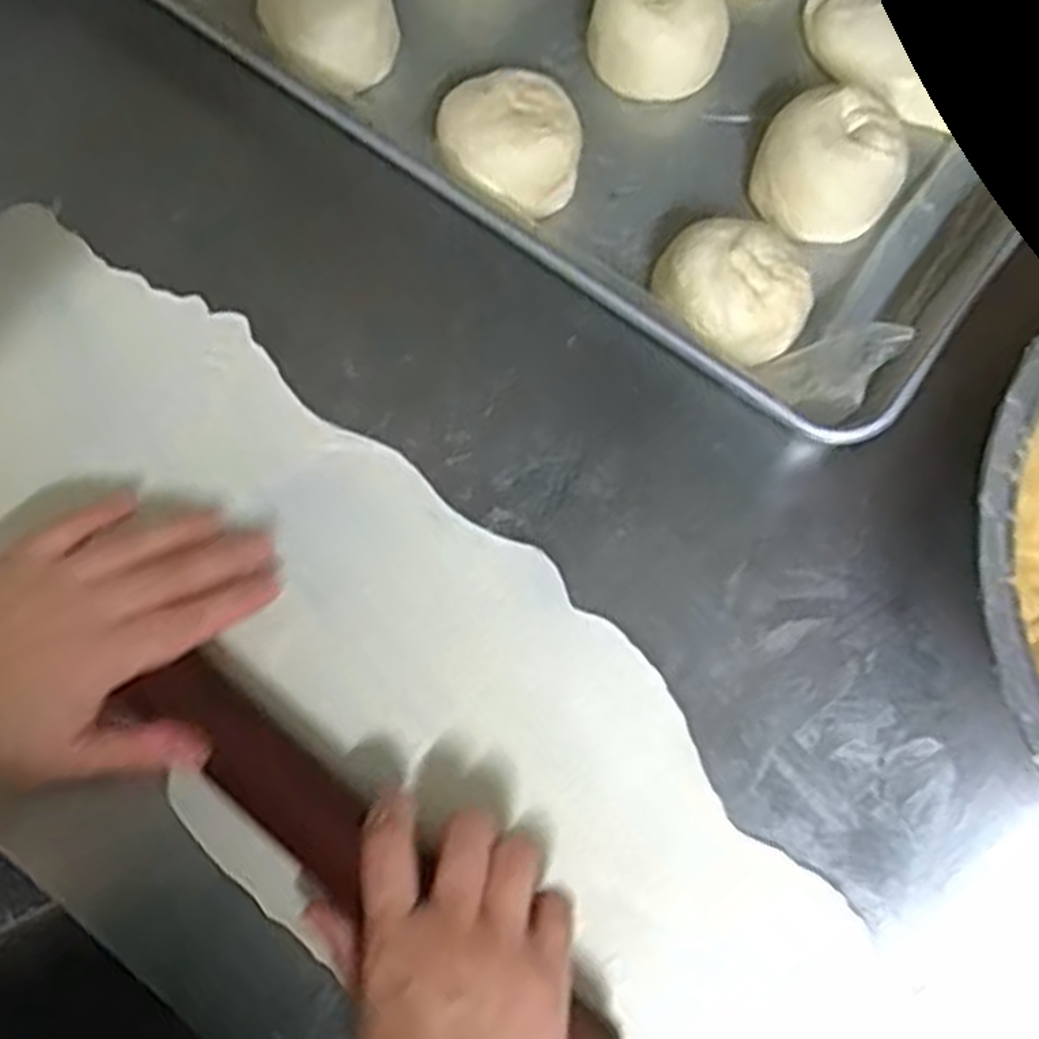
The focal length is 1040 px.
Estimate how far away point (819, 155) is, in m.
0.483
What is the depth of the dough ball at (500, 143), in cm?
51.7
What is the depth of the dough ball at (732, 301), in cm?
49.5
